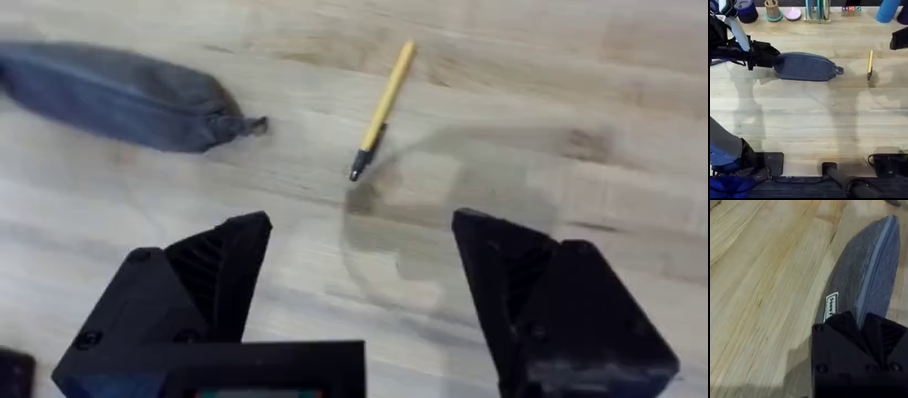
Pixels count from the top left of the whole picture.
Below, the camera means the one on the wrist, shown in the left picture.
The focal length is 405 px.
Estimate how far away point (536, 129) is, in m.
0.378
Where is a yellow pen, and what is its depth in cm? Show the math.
Position in the image: (383, 109)
Endpoints: (355, 181), (413, 41)
Apparent size = √((413 − 355)² + (181 − 41)²) = 152 px
True size ≈ 14.3 cm
Depth = focal length × true size / apparent size = 405 × 14.3 / 152 = 38.1 cm
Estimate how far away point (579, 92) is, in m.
0.371
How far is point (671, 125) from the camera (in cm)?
36.5
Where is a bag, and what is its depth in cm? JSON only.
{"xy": [122, 94], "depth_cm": 34.2}
